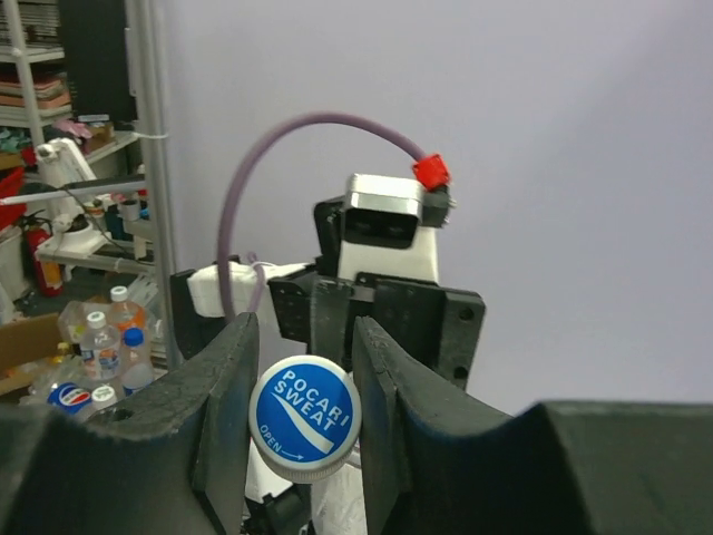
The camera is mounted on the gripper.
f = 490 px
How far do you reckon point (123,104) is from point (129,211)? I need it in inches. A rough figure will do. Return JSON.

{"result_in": 24}

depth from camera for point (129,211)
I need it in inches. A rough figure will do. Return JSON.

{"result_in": 54}

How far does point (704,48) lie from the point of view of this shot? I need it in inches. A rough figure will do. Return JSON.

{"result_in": 25}

